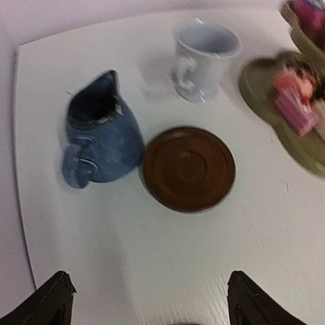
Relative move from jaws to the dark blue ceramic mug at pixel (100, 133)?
left 1.9 inches, then up 0.8 inches, then forward 5.6 inches
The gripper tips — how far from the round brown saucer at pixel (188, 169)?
roughly 7.4 inches
